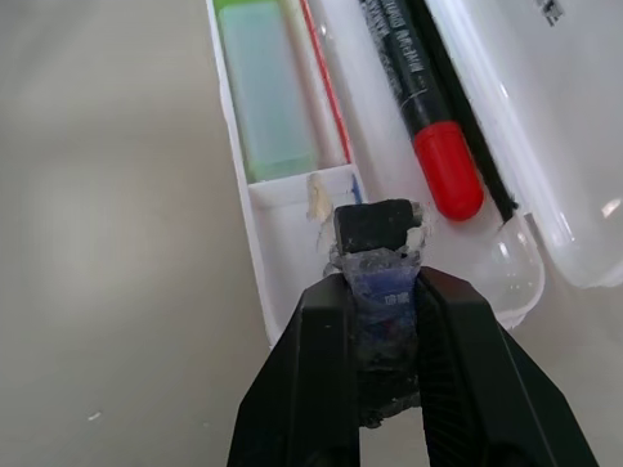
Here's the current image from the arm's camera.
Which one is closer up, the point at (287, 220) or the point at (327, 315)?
The point at (327, 315)

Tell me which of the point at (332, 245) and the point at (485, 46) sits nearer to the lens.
The point at (332, 245)

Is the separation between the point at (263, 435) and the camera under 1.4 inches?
No

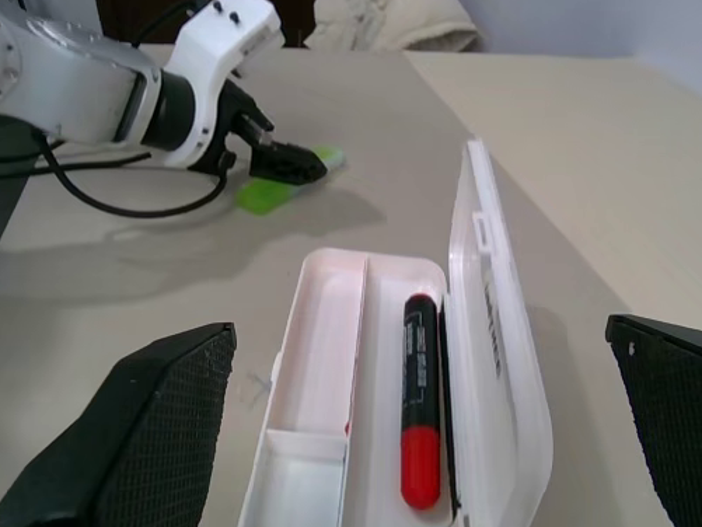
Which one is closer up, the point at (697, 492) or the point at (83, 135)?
The point at (697, 492)

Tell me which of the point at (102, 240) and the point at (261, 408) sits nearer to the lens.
The point at (261, 408)

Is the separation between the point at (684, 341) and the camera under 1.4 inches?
No

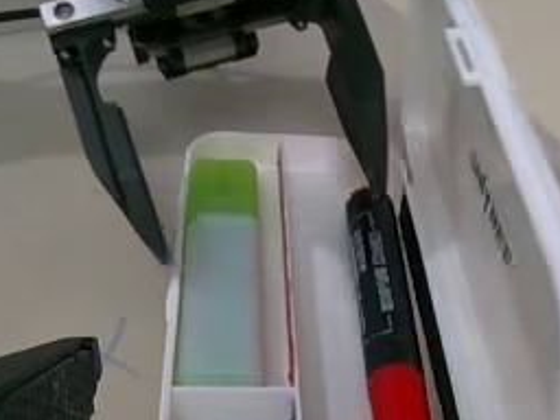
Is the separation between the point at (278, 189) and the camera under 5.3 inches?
No

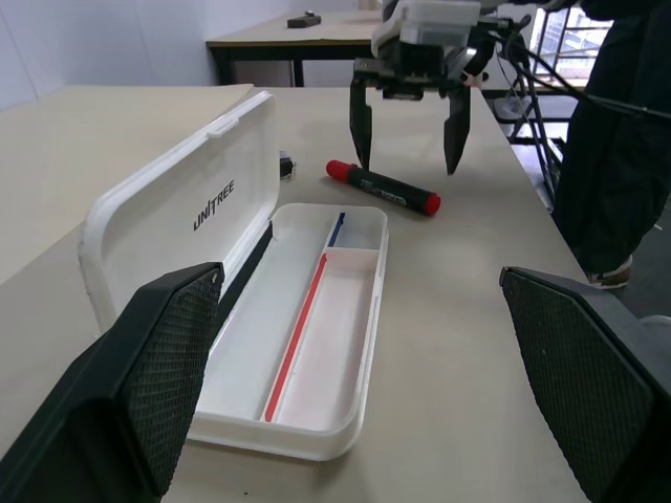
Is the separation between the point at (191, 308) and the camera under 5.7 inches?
Yes

